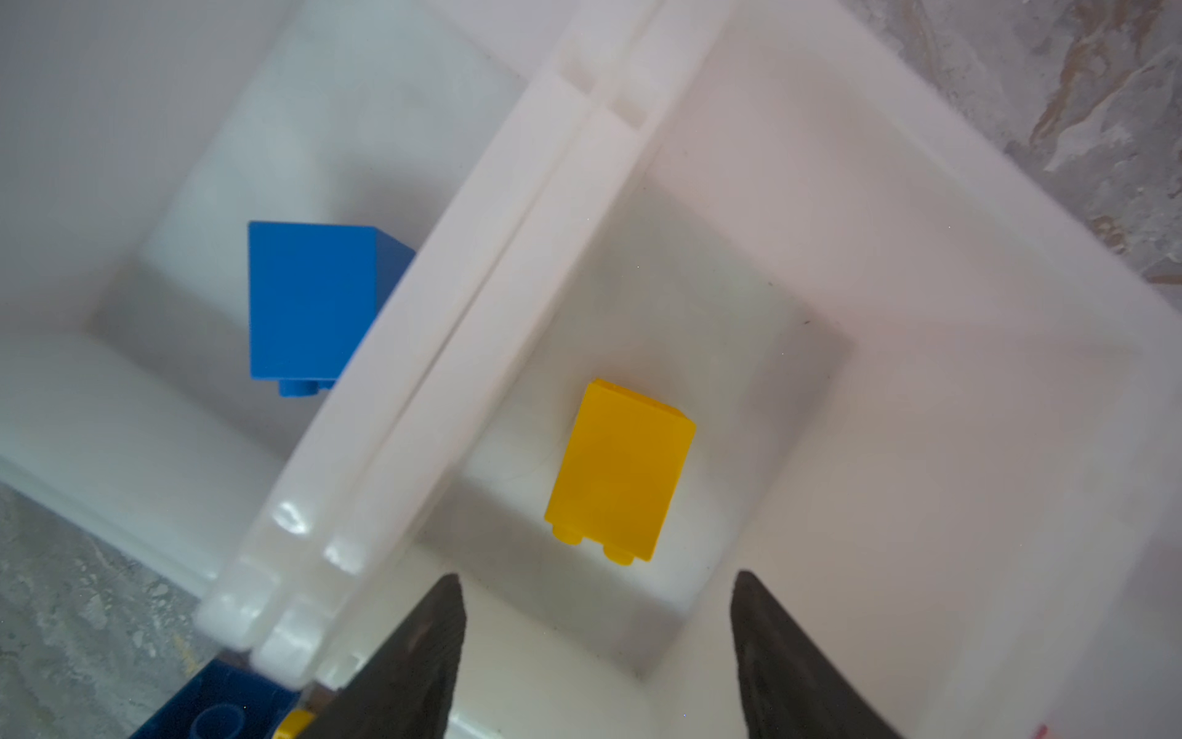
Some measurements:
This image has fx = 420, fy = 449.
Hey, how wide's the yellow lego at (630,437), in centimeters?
approximately 3 cm

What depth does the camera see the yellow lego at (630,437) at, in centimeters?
approximately 12 cm

